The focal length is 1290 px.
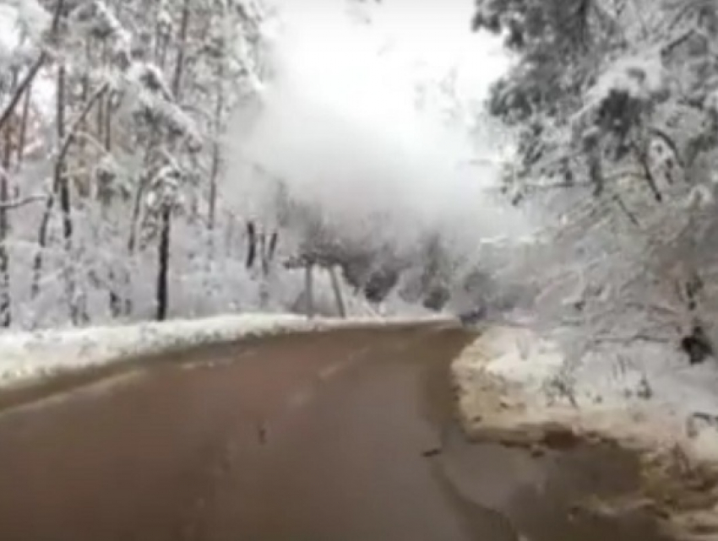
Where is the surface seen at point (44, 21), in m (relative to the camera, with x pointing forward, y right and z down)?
(29.80, -7.29, -5.78)

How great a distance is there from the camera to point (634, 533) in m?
10.5

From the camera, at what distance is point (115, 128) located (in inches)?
1593

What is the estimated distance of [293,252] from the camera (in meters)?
54.7

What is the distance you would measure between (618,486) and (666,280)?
2.89 meters

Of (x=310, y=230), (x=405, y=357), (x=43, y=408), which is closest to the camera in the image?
(x=43, y=408)

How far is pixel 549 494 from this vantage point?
40.5 ft

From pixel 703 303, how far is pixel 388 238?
48083 mm

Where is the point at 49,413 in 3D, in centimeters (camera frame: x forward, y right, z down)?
(1722, -415, 191)

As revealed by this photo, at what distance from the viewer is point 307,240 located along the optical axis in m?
55.8

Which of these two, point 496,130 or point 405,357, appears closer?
point 496,130

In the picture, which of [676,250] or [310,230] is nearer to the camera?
[676,250]

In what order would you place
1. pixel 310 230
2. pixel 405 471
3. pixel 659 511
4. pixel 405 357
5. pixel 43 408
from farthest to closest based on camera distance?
pixel 310 230 → pixel 405 357 → pixel 43 408 → pixel 405 471 → pixel 659 511

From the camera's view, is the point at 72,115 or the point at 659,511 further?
the point at 72,115

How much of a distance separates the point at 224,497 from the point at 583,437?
5255 mm

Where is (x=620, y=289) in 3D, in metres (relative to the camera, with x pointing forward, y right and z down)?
(15.05, 3.06, 0.23)

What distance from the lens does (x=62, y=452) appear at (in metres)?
14.0

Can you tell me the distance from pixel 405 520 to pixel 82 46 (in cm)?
2554

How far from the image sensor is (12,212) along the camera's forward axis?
3731cm

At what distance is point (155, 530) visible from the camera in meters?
10.1

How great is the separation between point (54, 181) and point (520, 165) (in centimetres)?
2028

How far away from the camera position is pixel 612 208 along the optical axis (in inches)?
621

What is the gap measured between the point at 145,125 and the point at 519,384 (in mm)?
18526
